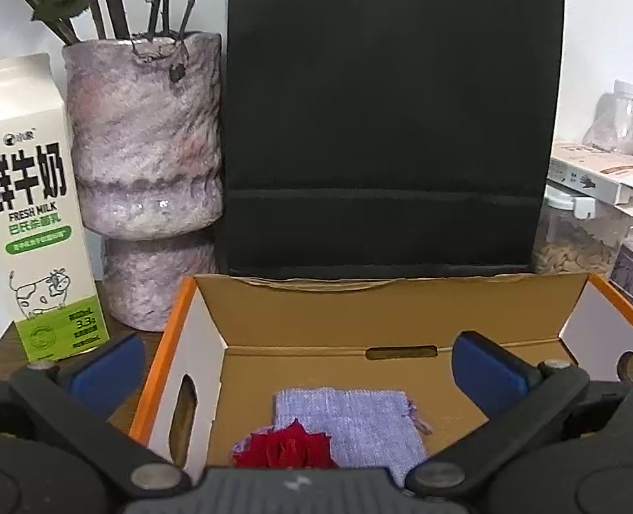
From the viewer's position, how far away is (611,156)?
1.325ft

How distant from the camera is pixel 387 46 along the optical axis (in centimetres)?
31.3

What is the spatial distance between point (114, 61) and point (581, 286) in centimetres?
39.9

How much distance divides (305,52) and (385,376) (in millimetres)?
243

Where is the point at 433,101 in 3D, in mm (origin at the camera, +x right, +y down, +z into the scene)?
(85, -111, 330)

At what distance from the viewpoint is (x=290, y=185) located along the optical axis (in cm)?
35.2

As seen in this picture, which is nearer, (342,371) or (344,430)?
(344,430)

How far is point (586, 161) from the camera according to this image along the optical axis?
0.382 metres

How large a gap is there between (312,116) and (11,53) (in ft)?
1.047

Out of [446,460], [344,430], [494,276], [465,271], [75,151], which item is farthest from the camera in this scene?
[465,271]

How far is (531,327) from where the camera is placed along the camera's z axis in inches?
14.95

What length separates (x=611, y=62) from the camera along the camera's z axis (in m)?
0.430

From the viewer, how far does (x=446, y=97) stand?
12.94 inches

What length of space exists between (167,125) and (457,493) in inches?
12.02

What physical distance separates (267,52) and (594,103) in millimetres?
372

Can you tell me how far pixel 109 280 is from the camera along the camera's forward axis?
38.7cm

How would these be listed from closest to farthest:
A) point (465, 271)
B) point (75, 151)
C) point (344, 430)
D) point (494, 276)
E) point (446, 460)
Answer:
point (446, 460), point (344, 430), point (75, 151), point (494, 276), point (465, 271)

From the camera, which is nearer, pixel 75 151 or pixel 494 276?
pixel 75 151

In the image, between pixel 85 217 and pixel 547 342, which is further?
pixel 547 342

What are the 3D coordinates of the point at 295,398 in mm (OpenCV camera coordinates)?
(-14, 95, 315)

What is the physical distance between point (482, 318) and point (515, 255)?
62mm

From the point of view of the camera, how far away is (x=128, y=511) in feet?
0.172

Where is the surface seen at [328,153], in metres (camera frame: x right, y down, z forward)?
(0.009, -0.075, 0.344)
